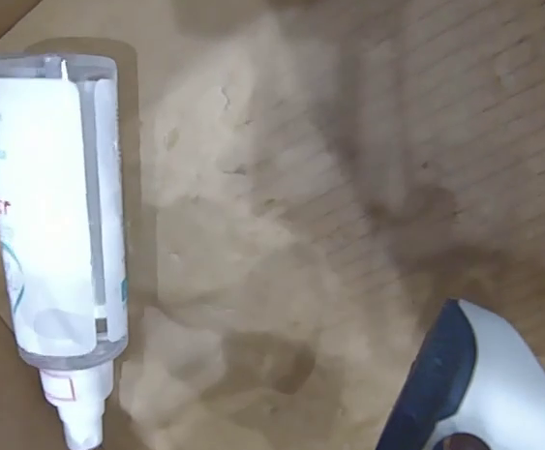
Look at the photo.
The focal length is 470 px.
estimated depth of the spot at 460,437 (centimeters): 7.6
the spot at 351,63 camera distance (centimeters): 15.3
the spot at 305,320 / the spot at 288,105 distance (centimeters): 7.8
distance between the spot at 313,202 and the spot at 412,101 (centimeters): 4.4
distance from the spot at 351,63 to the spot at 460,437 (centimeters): 11.4
